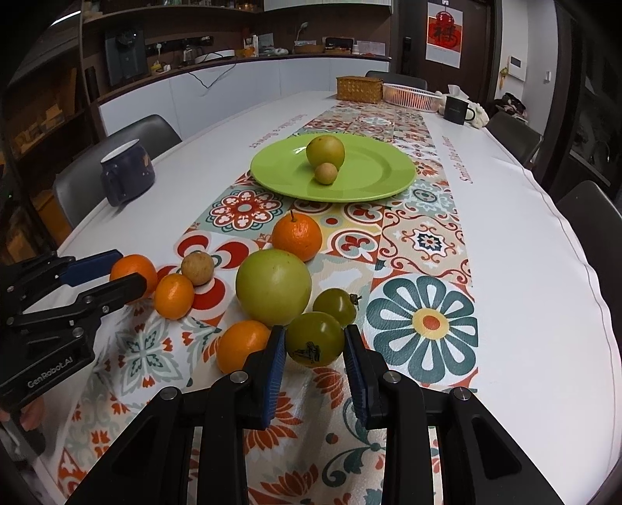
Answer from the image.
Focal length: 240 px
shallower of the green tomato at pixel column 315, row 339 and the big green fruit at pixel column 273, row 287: green tomato
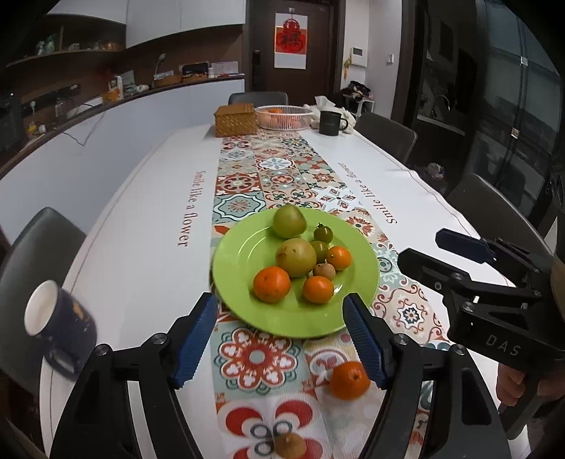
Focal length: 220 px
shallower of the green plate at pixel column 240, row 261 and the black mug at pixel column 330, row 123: green plate
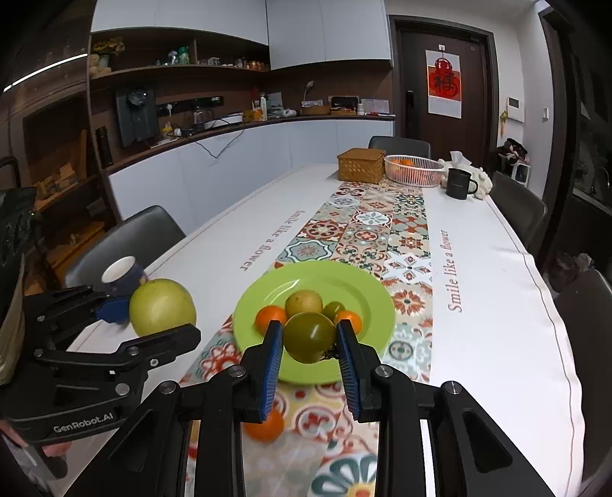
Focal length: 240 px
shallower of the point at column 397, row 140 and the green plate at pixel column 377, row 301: green plate at pixel column 377, row 301
